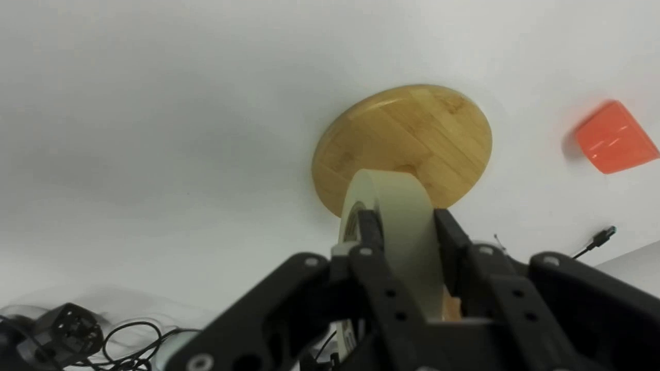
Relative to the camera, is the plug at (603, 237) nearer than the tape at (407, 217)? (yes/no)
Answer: No.
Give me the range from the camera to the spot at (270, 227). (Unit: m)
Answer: 0.394
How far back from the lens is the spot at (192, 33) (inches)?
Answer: 9.5
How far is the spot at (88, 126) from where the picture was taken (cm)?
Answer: 27.7
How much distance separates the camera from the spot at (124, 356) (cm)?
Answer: 54.4
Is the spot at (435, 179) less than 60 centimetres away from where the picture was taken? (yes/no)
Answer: Yes.
